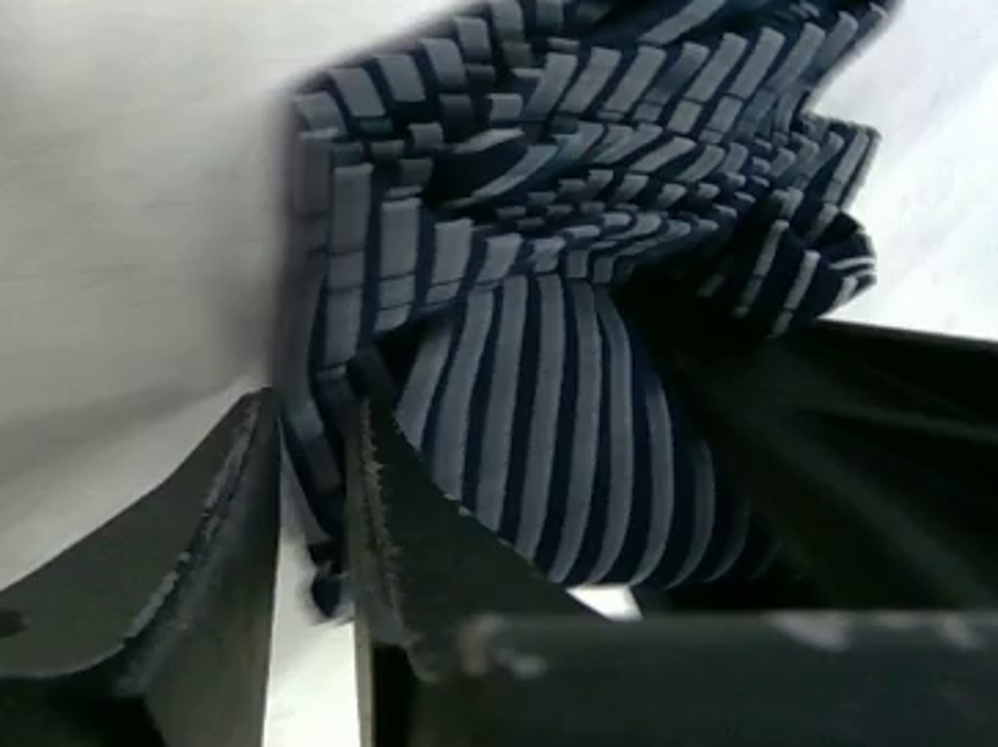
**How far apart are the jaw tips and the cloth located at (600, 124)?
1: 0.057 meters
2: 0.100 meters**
1

